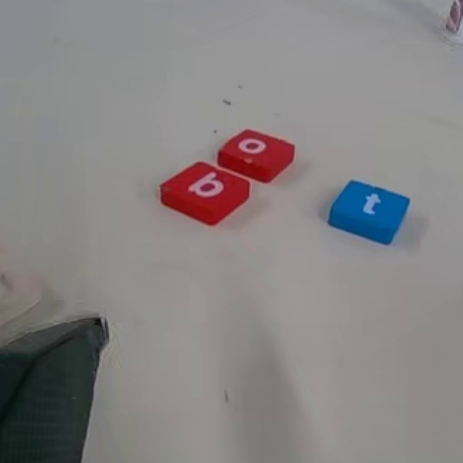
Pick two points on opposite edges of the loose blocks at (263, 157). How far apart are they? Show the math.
Actual size ~ 3.6 cm
Opposite edges: (225, 145), (288, 166)
Size in the image = sqrt((288 - 225)**2 + (166 - 145)**2) = 66 px
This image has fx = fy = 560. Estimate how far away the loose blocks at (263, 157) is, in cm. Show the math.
Distance from the camera = focal length * actual size / size in the image = 560 * 3.6 / 66 = 30.5 cm
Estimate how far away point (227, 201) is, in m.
0.264
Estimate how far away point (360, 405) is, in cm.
19.4
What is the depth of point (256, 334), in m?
0.217
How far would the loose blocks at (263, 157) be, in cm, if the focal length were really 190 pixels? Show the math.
Distance from the camera = focal length * actual size / size in the image = 190 * 3.6 / 66 = 10.4 cm
